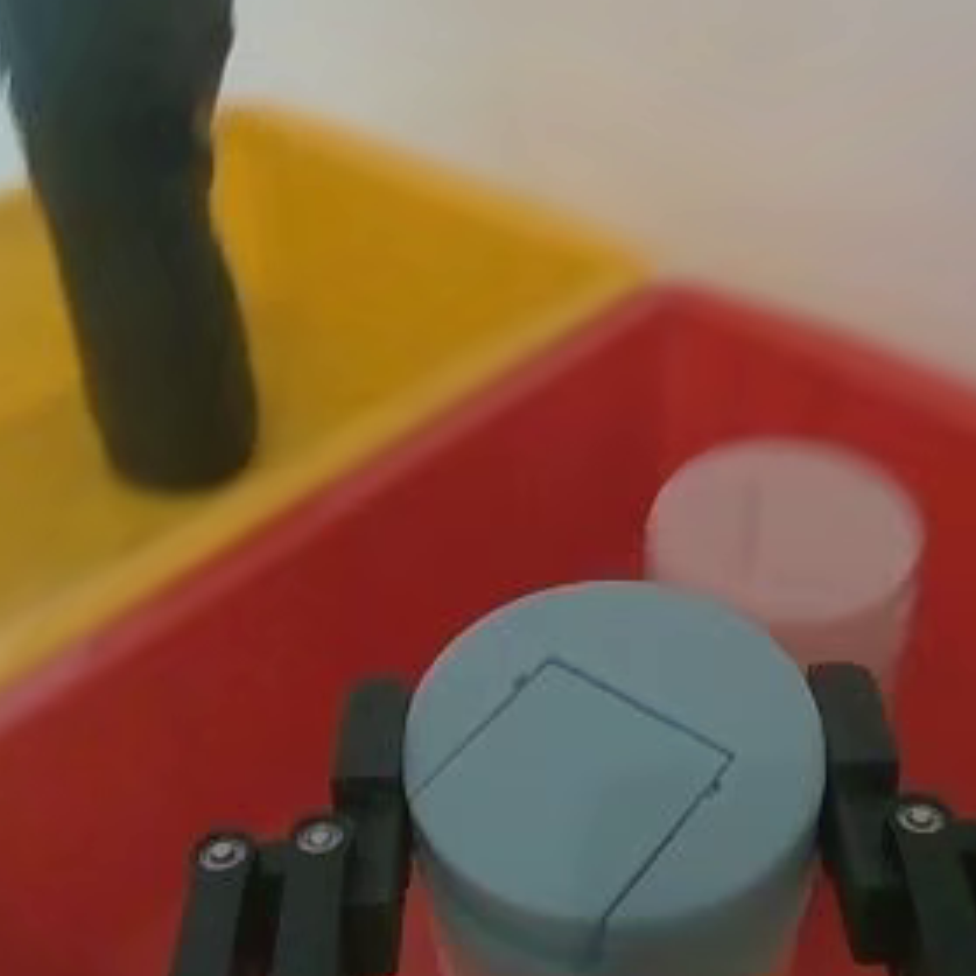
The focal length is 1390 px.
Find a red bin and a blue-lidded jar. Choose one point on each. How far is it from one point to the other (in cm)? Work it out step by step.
Red bin: at (57, 781), depth ≈ 24.8 cm
Blue-lidded jar: at (603, 788), depth ≈ 15.0 cm
Offset in the image plane ≈ 9.8 cm
Depth offset = 24.8 − 15.0 = 9.8 cm
Total distance = √(offset in the image plane² + depth offset²) = √(9.8² + 9.8²) = 13.9 cm
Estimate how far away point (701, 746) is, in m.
0.15
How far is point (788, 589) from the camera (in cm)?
24.2
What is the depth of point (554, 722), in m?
0.15
